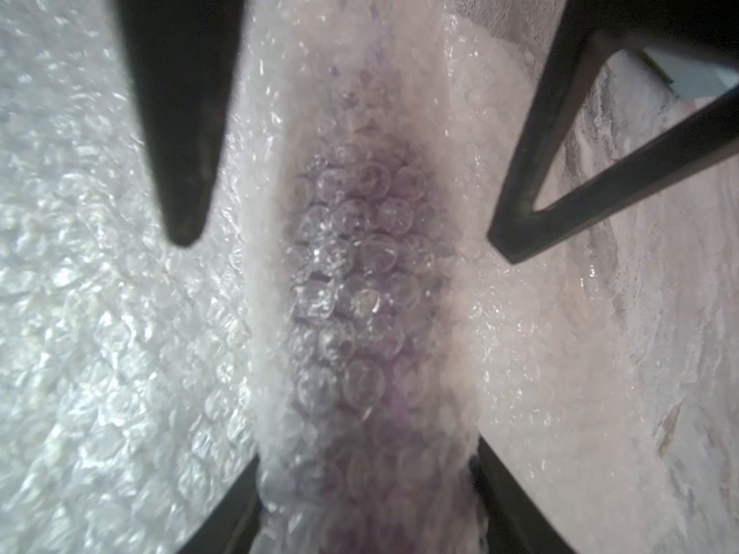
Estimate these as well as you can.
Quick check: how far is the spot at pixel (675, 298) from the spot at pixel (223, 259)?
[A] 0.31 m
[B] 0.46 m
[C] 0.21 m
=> [A] 0.31 m
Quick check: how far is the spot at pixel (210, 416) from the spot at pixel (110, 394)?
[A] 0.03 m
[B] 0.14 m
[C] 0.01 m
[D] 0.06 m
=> [A] 0.03 m
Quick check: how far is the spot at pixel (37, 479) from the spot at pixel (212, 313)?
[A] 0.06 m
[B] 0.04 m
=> [A] 0.06 m
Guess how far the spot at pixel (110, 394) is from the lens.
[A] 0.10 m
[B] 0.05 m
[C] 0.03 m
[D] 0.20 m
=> [A] 0.10 m
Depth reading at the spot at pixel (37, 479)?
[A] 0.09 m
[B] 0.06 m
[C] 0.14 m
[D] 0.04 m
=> [A] 0.09 m
